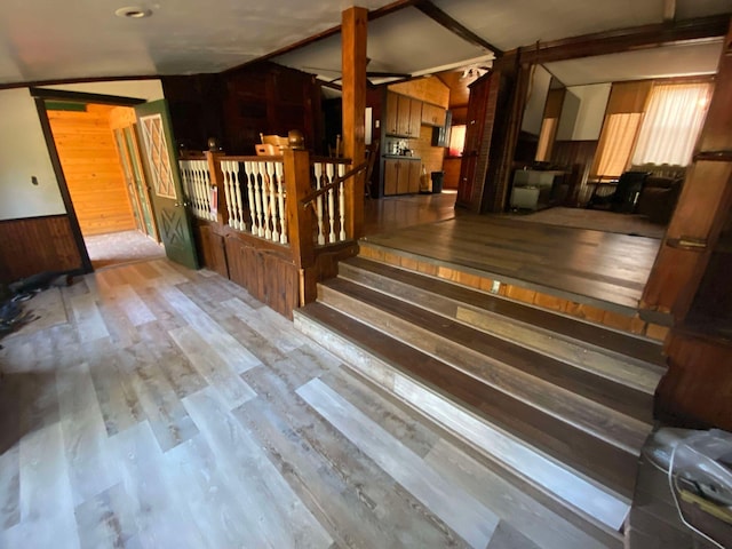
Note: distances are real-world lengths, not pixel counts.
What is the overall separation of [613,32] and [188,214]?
5528mm

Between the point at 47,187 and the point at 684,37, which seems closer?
the point at 684,37

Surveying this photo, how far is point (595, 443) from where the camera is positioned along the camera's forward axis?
55.3 inches

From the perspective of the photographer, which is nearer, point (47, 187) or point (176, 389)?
point (176, 389)

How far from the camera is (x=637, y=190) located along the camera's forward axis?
212 inches

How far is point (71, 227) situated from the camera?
3.93m

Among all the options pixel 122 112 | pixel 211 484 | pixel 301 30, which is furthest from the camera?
pixel 122 112

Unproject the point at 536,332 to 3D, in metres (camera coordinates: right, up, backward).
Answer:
(1.02, -0.35, -1.81)

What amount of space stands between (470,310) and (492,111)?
341 centimetres

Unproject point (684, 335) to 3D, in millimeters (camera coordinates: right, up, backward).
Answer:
(1683, -323, -1594)

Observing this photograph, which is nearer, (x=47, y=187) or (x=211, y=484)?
(x=211, y=484)

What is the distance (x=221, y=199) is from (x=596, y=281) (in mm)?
3664

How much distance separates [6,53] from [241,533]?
375 centimetres

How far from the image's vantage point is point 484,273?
2201mm

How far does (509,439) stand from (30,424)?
8.70 ft

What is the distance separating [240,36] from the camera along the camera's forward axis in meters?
2.86

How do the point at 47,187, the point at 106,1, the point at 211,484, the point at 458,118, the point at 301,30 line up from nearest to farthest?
the point at 211,484, the point at 106,1, the point at 301,30, the point at 47,187, the point at 458,118

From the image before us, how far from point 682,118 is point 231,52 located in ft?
25.6

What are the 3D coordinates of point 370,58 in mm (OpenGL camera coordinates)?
(56, 3020, -4227)

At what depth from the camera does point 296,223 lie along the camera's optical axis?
253 cm

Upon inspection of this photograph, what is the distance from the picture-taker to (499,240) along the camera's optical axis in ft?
10.1

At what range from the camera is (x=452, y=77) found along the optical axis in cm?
729

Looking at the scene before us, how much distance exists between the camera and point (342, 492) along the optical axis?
1394mm
